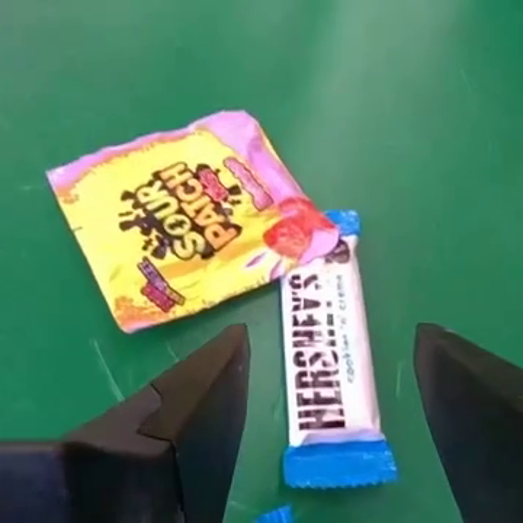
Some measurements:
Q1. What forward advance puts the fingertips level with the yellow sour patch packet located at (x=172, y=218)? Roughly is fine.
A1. 0.06 metres

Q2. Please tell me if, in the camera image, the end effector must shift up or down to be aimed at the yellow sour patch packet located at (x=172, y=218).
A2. Up

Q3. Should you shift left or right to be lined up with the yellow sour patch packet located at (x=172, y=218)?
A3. Left

